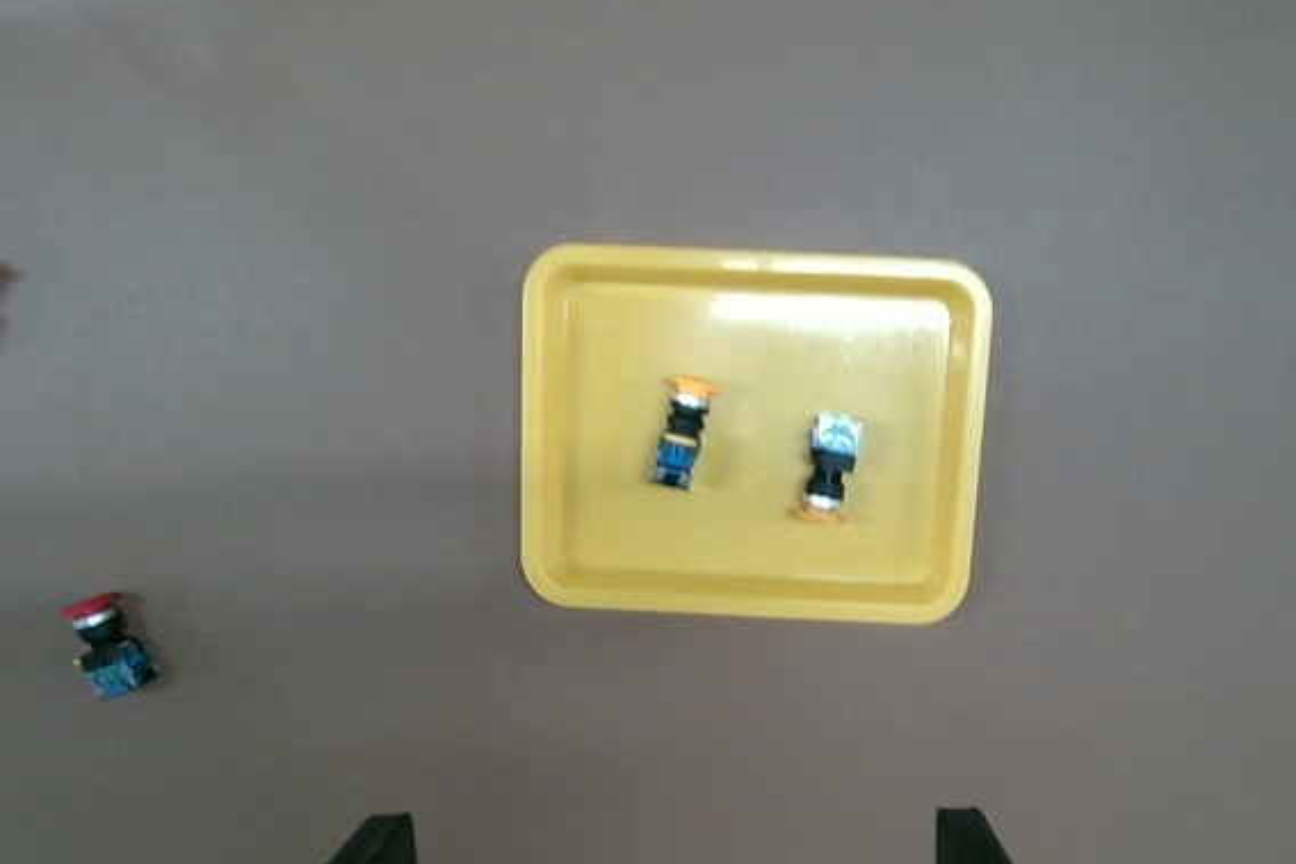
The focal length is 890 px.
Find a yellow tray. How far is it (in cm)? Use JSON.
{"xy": [875, 340], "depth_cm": 65.2}
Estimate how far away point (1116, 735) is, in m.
0.692
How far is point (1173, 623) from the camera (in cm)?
67.6
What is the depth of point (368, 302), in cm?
66.1
